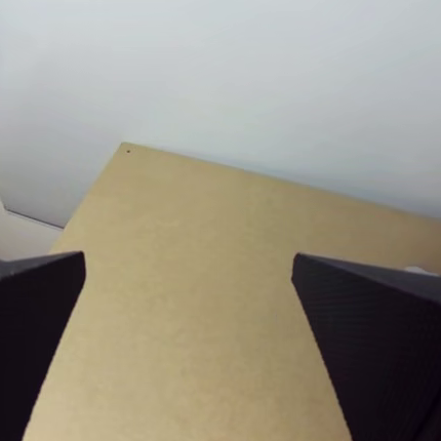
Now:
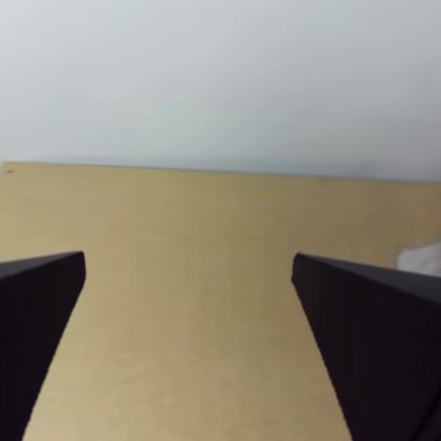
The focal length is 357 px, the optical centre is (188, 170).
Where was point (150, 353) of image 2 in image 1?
[227, 323]
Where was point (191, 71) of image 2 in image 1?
[302, 95]
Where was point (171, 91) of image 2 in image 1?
[282, 109]
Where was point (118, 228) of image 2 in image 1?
[217, 217]
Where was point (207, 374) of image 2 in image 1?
[271, 350]
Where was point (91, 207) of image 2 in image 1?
[196, 196]
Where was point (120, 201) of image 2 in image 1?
[221, 195]
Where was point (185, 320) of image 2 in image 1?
[261, 302]
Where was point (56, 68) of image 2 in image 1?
[188, 71]
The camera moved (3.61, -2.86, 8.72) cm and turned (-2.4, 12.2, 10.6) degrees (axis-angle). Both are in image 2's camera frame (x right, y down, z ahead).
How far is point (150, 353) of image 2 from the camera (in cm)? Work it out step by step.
Same point in image 1: (227, 323)
Lens distortion: too large to triangulate
Estimated depth ≈ 37.0 cm
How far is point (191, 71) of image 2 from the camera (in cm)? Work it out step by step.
Same point in image 1: (302, 95)
Lens distortion: too large to triangulate
Estimated depth ≈ 51.2 cm
